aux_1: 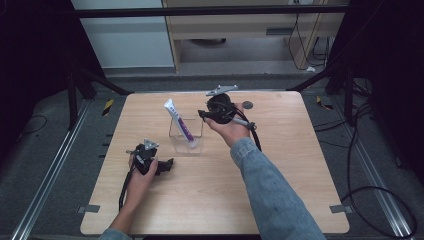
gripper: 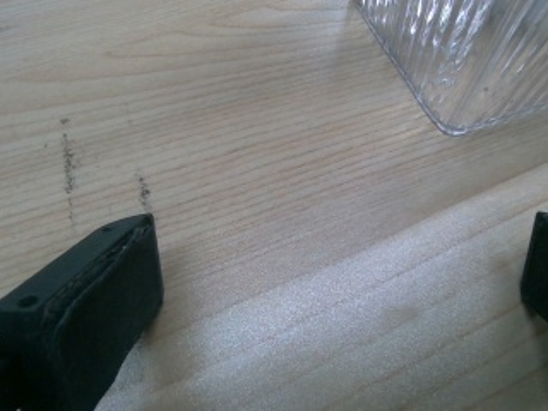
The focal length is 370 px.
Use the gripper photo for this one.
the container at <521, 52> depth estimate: 9.3cm
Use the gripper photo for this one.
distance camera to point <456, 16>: 9.8cm
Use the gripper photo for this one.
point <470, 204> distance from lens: 11.0cm
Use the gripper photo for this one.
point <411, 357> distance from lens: 9.2cm
